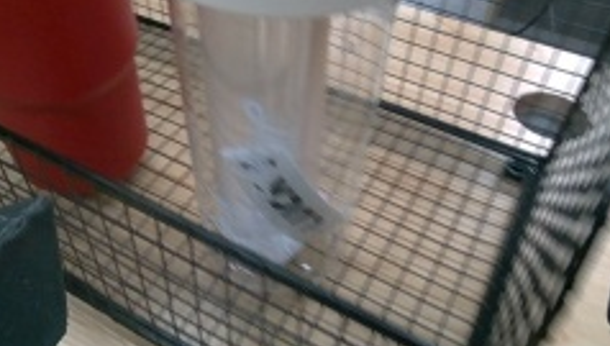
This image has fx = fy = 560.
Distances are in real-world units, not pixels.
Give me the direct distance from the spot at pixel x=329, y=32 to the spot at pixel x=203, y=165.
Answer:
Around 7.6cm.
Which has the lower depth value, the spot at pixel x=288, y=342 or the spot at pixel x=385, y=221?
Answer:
The spot at pixel x=288, y=342.
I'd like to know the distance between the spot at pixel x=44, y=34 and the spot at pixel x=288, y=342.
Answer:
Around 16.2cm.
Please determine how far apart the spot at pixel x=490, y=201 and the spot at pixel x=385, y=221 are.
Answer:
Around 6.1cm.
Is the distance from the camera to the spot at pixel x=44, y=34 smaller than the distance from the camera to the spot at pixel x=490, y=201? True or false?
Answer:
True.
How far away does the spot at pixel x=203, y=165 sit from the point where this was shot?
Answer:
Around 20.4cm.
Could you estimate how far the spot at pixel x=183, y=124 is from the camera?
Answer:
Around 34.4cm.
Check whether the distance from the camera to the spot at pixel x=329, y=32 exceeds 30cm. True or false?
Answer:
False.
